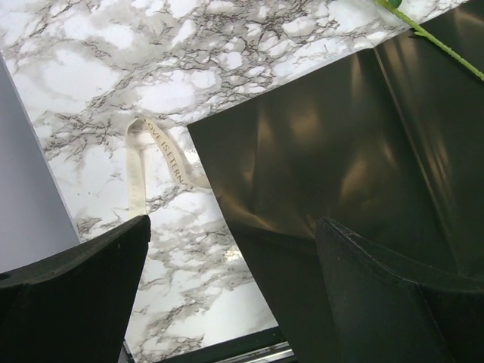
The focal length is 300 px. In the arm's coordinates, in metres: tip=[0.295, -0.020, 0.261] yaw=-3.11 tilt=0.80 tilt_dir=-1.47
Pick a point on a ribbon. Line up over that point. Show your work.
Ribbon: at (167, 153)
Spot straight below the gripper: (252, 187)
Error right in the image ≈ -0.115 m
Error up in the image ≈ 0.043 m
Image right, in the arm's axes = (cos(yaw), sin(yaw)) = (cos(-3.11), sin(-3.11)) = (-1.000, -0.032)
Image up, in the arm's axes = (-sin(yaw), cos(yaw)) = (0.032, -1.000)
Move = error right · image right + error up · image up = -0.115 · (-1.000, -0.032) + 0.043 · (0.032, -1.000) = (0.116, -0.039) m
Target = tip + move = (0.295, -0.020) + (0.116, -0.039) = (0.411, -0.059) m
Distance to move = √(0.116² + (-0.039)²) = 0.122 m
Lined up to begin with (within 0.02 m)? 0.122 ≥ 0.02, so no
